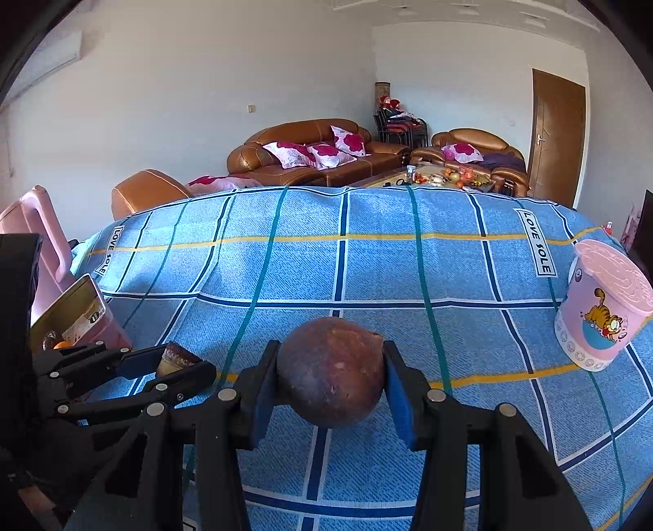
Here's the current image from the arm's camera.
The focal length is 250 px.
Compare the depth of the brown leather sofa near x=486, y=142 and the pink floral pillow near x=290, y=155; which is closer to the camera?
The pink floral pillow.
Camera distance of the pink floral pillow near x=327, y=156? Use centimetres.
215.8 centimetres.
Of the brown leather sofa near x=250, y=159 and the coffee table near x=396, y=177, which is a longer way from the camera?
The brown leather sofa.
